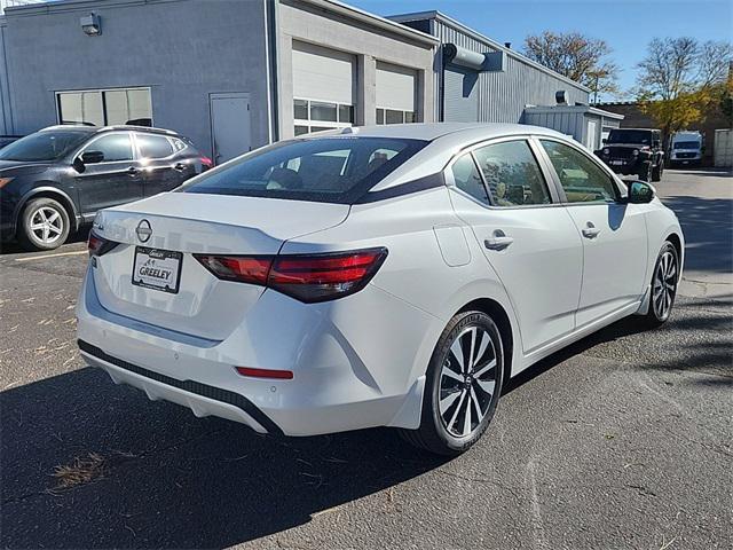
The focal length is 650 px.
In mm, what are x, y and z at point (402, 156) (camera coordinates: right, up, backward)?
(180, 593, -3256)

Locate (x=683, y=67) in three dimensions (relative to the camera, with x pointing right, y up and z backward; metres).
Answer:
(23.61, 15.50, -48.53)

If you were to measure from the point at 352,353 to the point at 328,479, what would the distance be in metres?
0.80

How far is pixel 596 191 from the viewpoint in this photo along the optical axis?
441 centimetres

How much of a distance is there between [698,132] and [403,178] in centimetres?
5037

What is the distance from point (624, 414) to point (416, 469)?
4.53ft

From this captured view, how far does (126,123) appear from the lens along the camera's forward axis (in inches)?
640

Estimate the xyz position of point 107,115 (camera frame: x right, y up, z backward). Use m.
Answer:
(-6.61, 4.07, -16.59)

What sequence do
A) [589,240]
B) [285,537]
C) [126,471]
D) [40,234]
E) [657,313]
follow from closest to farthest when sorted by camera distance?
[285,537]
[126,471]
[589,240]
[657,313]
[40,234]

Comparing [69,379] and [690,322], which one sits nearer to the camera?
[69,379]

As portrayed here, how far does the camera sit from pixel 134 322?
2.92 meters

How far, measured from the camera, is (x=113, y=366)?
9.95ft

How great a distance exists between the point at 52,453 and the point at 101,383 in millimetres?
896

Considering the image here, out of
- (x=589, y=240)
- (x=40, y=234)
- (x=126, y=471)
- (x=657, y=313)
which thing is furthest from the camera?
(x=40, y=234)

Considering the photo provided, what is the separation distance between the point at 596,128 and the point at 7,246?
2858 centimetres

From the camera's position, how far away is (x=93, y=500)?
2834 mm

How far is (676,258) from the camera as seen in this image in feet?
17.9

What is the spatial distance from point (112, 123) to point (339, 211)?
1561 centimetres

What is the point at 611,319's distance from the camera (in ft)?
14.7

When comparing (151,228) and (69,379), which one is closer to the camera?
(151,228)

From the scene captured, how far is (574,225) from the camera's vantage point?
12.9 feet

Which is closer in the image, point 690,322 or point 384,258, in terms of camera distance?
point 384,258

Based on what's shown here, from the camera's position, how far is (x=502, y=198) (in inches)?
138
